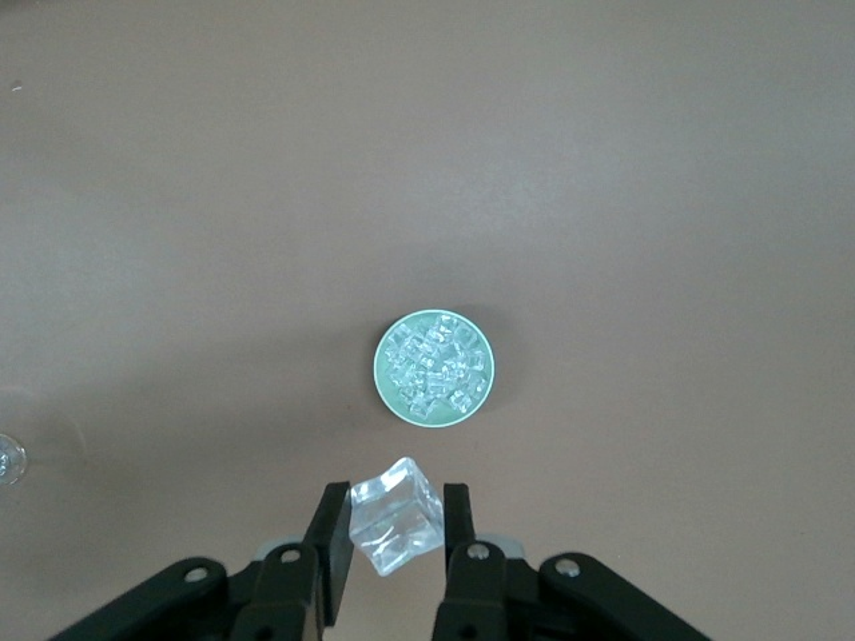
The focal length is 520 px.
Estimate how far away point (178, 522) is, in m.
0.66
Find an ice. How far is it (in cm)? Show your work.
Position in the image: (396, 517)
Opposite edges: (372, 478), (416, 555)
Size in the image = √((416 − 372)² + (555 − 478)²) = 89 px
Actual size ≈ 2.8 cm
Depth = focal length × actual size ÷ size in the image = 520 × 2.8 ÷ 89 = 16.4 cm
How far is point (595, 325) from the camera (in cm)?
62.4
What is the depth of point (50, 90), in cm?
59.1
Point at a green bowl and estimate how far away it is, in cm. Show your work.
Position in the image: (444, 417)
Opposite edges: (374, 369), (493, 369)
Size in the image = 493 − 374 = 119 px
Actual size ≈ 13.4 cm
Depth = focal length × actual size ÷ size in the image = 520 × 13.4 ÷ 119 = 58.6 cm
